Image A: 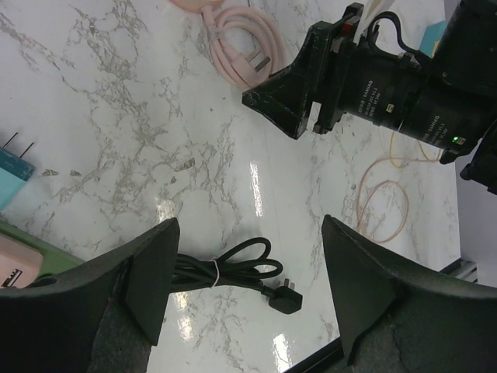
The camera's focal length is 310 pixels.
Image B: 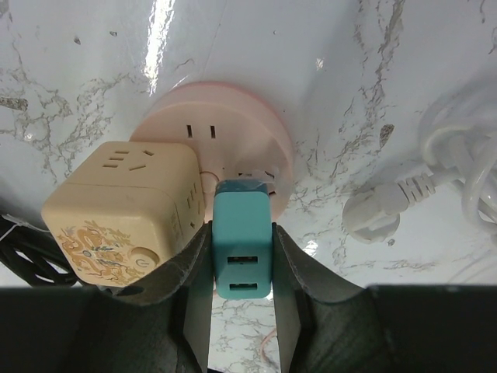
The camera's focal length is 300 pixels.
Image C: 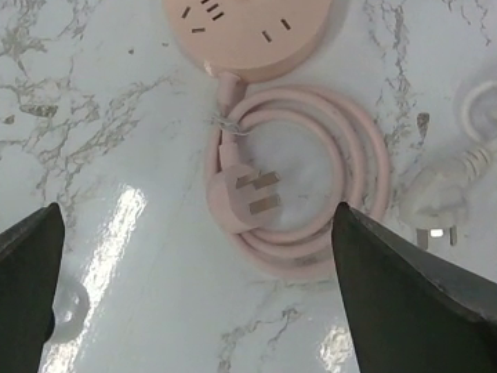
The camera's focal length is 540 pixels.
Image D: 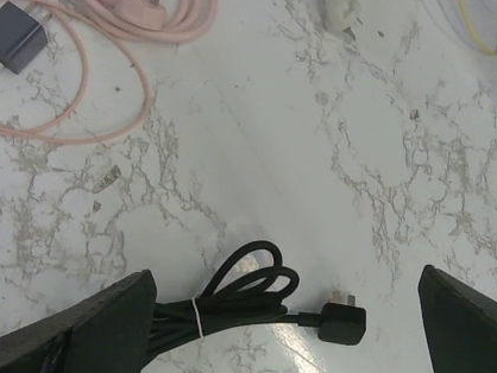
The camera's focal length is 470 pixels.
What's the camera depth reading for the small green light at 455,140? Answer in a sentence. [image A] The small green light at 455,140 appears at a camera distance of 0.236 meters.
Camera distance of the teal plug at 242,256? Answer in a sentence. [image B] The estimated depth of the teal plug at 242,256 from the camera is 0.133 meters.
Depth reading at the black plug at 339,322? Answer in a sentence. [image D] Seen from the camera, the black plug at 339,322 lies at a depth of 0.343 meters.
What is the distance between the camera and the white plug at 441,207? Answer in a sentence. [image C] Measured from the camera, the white plug at 441,207 is 0.289 meters away.
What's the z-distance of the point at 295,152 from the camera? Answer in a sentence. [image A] The camera depth at the point at 295,152 is 0.420 meters.
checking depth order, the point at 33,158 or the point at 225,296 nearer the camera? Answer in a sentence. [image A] Between the point at 33,158 and the point at 225,296, the one more in the foreground is the point at 33,158.
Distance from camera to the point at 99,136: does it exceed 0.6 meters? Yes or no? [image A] no
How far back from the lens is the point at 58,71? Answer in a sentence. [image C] The point at 58,71 is at a depth of 0.342 meters.
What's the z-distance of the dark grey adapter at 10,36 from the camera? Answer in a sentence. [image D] The dark grey adapter at 10,36 sits 0.334 meters from the camera.
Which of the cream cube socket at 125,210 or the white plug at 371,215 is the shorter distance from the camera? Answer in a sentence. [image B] From the camera's viewpoint, the closer of the cream cube socket at 125,210 and the white plug at 371,215 is the cream cube socket.
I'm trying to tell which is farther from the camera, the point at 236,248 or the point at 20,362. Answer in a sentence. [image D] When the point at 236,248 and the point at 20,362 are compared by camera distance, the farther is the point at 236,248.
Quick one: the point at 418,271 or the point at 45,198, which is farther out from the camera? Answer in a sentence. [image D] When the point at 45,198 and the point at 418,271 are compared by camera distance, the farther is the point at 418,271.
